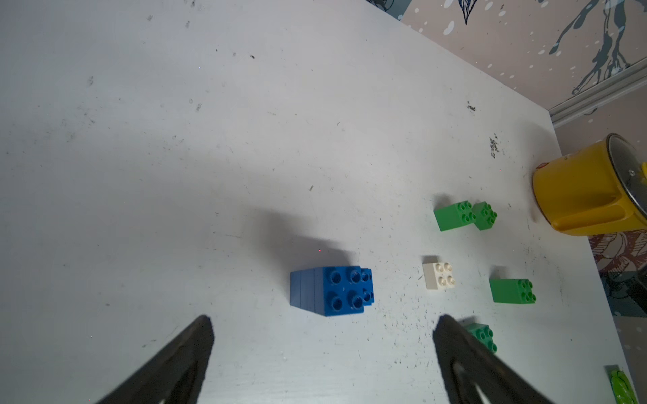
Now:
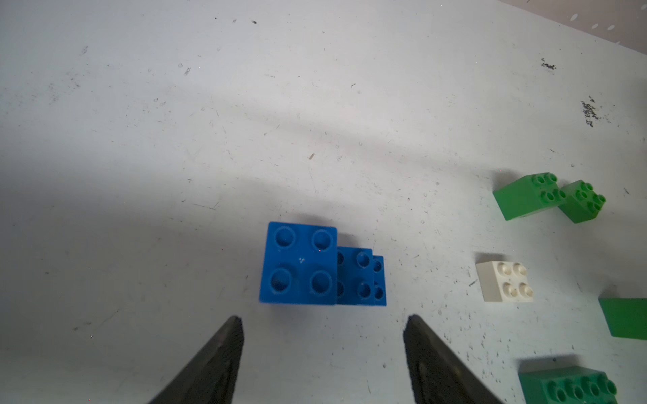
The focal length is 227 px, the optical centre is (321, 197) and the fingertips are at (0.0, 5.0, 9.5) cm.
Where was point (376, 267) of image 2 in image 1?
[367, 277]
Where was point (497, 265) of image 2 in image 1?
[435, 265]
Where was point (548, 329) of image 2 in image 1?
[461, 302]
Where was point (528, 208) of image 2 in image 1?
[454, 225]
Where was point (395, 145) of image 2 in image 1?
[370, 177]
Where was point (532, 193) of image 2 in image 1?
[457, 215]
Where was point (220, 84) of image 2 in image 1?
[229, 121]
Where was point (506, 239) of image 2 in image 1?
[440, 244]
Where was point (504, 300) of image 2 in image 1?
[438, 288]
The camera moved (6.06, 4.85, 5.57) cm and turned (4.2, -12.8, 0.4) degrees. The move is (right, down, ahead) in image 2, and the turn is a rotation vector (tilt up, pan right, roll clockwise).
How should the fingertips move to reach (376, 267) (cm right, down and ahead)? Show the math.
Match in image 1: (367, 277)
Lens distortion: small
With the camera's turn undone = (367, 277) rotated by (-4.2, 12.8, -0.4) degrees = (426, 303)
Parallax in x = 426 − 376 = 50 px
Pixels from centre = 426 − 321 = 105 px
Depth = (focal length × move right − pixels from centre × move ahead) ÷ parallax = (227 × 6.06 − 105 × 5.57) ÷ 50 = (1375.62 − 584.85) ÷ 50 = 790.77 ÷ 50 = 15.8 cm
Right of the camera ≈ 3.8 cm
Down from the camera ≈ 4.6 cm
From the fingertips = (right, down, depth) − fingertips = (3.8, 4.6, 15.8) − (0.0, 5.0, 9.5) = (3.8, -0.4, 6.3) cm
If I closed now, would that point be between the fingertips? no
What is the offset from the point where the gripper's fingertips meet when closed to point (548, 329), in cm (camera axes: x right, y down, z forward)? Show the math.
Match in image 1: (461, 302)
Lens distortion: small, but non-square pixels can throw off triangulation
Depth ≈ 20.5 cm
Right of the camera ≈ 20.5 cm
Down from the camera ≈ 11.2 cm
From the fingertips = (right, down, depth) − fingertips = (20.5, 11.2, 20.5) − (0.0, 5.0, 9.5) = (20.5, 6.2, 11.0) cm
If I closed now, would that point be between the fingertips? no
